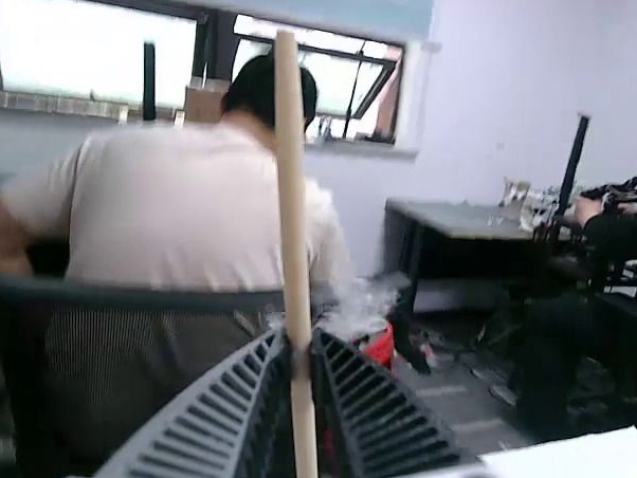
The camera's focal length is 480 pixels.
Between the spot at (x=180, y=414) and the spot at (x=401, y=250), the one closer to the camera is the spot at (x=180, y=414).
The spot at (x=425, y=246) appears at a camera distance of 7.9 feet.
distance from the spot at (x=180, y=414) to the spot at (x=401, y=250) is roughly 8.1 feet
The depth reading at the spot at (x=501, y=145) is 8.5 feet.
